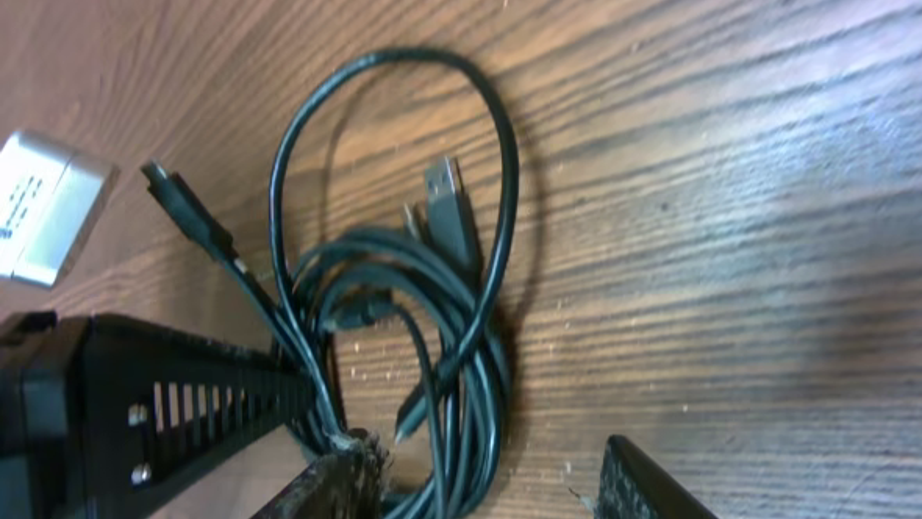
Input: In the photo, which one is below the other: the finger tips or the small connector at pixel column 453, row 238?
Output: The finger tips appear below the small connector at pixel column 453, row 238 in the photo.
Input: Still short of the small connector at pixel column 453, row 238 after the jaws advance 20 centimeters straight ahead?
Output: No.
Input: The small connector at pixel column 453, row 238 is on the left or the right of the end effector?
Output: Left, that's it.
